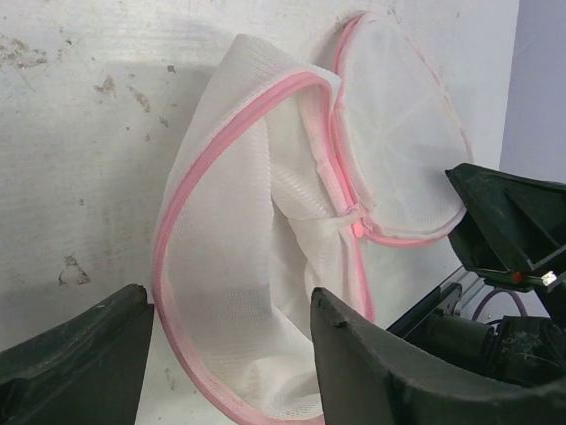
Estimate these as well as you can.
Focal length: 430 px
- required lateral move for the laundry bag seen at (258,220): Right.
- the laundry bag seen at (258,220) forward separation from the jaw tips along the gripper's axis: 2.3 cm.
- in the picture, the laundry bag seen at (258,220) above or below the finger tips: Above.
